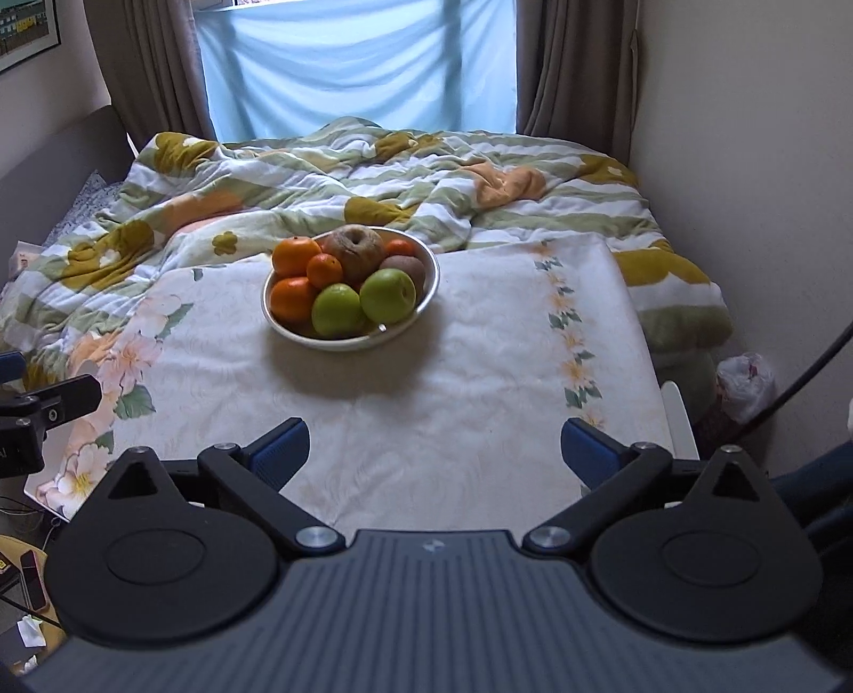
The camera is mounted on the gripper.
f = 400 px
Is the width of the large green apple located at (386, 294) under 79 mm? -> yes
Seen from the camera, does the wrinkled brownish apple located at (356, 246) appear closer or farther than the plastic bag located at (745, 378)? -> closer
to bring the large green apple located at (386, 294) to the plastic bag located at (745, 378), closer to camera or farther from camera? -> farther
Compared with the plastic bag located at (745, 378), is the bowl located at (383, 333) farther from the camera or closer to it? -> closer
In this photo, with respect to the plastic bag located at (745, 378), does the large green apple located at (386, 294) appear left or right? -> left
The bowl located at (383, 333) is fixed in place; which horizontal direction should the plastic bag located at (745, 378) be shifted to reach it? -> left
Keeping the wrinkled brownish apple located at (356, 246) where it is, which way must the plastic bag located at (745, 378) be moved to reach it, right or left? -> left
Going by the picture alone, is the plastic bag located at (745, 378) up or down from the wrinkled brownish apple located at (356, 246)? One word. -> down
